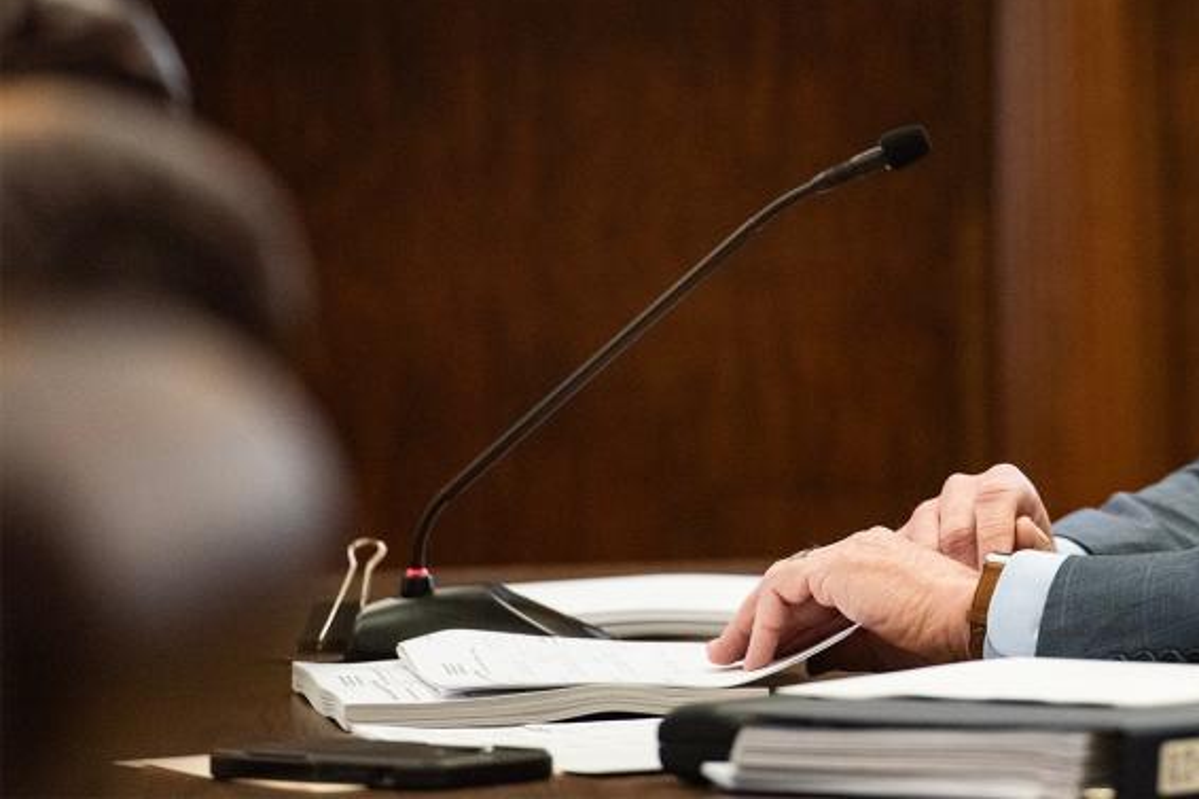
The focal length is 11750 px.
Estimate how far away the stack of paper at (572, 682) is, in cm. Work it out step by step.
Edge pixels: (292, 668), (840, 644)
Physical span ≈ 27.9 cm
Span in pixels = √((840 − 292)² + (668 − 644)²) = 549 px
Distance = focal length × physical span ÷ span in pixels = 11750 × 27.9 ÷ 549 = 597.1 cm
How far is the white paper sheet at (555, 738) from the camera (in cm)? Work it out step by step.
Edge pixels: (349, 732), (660, 724)
Physical span ≈ 15.5 cm
Span in pixels = √((660 − 349)² + (732 − 724)²) = 311 px
Distance = focal length × physical span ÷ span in pixels = 11750 × 15.5 ÷ 311 = 585.6 cm
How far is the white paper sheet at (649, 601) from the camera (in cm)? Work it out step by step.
Edge pixels: (506, 585), (757, 585)
Physical span ≈ 13.3 cm
Span in pixels = 757 − 506 = 251 px
Distance = focal length × physical span ÷ span in pixels = 11750 × 13.3 ÷ 251 = 622.6 cm
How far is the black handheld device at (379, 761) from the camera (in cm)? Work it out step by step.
Edge pixels: (209, 757), (552, 774)
Physical span ≈ 16.9 cm
Span in pixels = √((552 − 209)² + (774 − 757)²) = 343 px
Distance = focal length × physical span ÷ span in pixels = 11750 × 16.9 ÷ 343 = 578.9 cm
